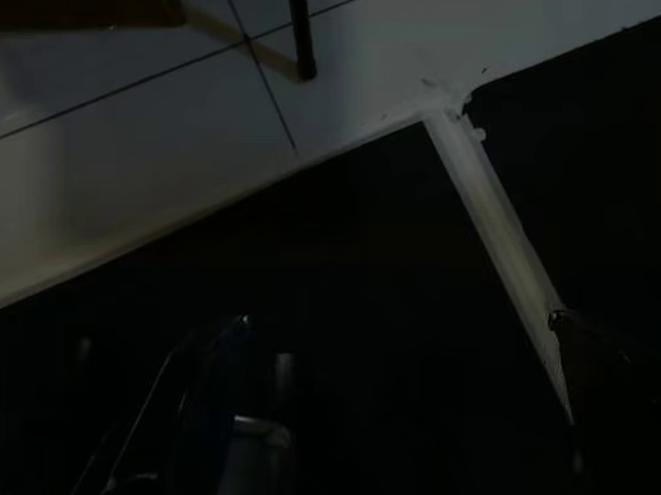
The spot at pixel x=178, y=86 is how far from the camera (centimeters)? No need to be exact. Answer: 72cm
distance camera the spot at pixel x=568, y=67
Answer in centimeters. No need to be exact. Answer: 72cm
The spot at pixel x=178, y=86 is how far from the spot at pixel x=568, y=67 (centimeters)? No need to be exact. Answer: 56cm
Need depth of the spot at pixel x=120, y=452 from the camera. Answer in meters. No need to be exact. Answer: 0.07m
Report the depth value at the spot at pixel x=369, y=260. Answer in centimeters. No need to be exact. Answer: 70cm
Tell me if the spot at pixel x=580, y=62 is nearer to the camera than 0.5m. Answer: No
